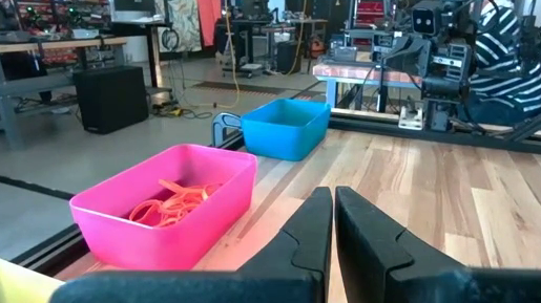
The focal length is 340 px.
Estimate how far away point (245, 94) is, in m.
4.671
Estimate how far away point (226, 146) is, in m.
0.622
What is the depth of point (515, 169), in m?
0.594
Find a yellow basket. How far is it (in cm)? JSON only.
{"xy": [9, 291], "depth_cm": 24.9}
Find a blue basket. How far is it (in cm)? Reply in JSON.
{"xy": [285, 127], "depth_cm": 57.6}
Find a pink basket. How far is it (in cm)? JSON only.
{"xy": [132, 245], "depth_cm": 31.0}
